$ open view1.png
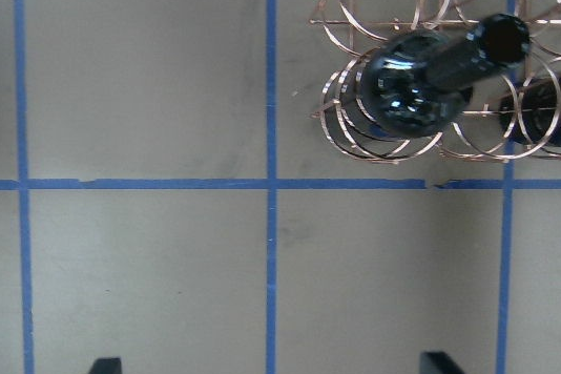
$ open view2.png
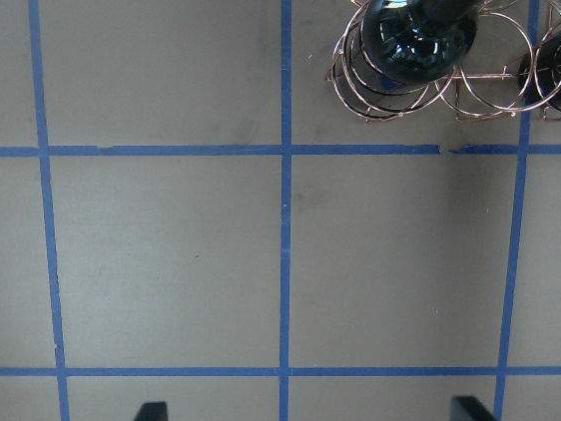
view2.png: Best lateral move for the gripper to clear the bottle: left.
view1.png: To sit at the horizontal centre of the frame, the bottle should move left.
